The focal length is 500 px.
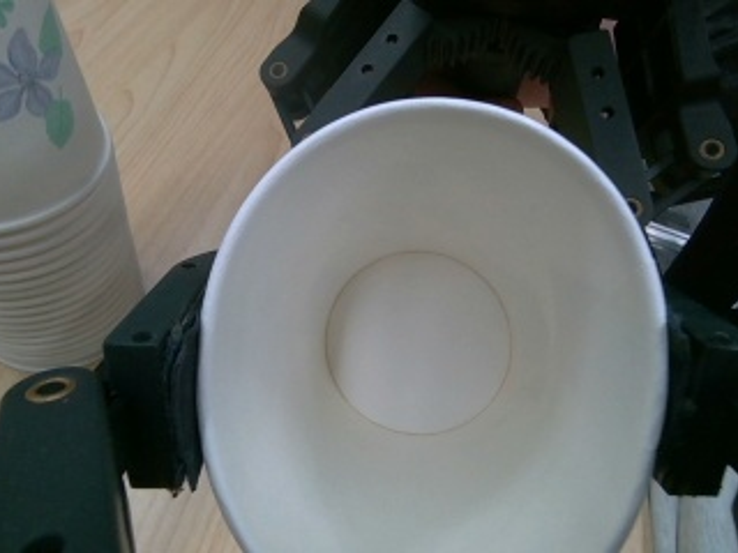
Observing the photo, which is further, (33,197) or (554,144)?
(33,197)

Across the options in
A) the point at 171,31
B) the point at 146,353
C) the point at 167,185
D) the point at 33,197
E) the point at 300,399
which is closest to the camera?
the point at 146,353

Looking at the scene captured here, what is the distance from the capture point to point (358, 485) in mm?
88

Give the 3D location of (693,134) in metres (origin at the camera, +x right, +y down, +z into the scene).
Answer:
(0.077, -0.034, 0.121)

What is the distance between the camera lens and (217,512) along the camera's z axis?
0.638 ft

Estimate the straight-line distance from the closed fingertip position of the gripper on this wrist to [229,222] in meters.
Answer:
0.192

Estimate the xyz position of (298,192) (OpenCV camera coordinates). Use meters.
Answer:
(-0.011, -0.013, 0.080)

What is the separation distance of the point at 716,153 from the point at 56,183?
17.9 centimetres

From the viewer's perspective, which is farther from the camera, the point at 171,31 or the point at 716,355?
the point at 171,31

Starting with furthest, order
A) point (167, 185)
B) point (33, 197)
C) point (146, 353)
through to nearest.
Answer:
1. point (167, 185)
2. point (33, 197)
3. point (146, 353)

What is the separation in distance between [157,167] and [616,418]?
0.286 m

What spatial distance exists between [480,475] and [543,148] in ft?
0.184

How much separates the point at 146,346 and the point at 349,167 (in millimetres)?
41

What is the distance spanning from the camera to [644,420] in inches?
2.80

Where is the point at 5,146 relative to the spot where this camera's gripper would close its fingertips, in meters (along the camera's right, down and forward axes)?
(-0.102, -0.041, 0.015)

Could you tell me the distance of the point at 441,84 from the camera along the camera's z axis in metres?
0.160

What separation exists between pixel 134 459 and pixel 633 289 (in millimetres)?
75

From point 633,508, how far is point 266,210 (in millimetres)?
66

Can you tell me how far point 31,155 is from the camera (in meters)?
0.134

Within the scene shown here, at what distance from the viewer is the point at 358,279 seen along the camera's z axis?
111mm

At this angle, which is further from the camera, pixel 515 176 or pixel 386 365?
pixel 386 365

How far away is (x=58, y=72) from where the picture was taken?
0.438 feet

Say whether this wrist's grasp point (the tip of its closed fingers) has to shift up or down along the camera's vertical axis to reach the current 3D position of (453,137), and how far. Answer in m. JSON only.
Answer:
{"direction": "up", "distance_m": 0.028}

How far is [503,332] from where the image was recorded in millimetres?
106

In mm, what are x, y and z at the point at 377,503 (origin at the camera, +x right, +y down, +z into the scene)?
(1, 39, 85)

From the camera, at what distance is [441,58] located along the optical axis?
141 millimetres

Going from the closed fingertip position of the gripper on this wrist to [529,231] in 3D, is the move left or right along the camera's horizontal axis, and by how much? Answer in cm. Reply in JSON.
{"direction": "right", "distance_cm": 2.2}
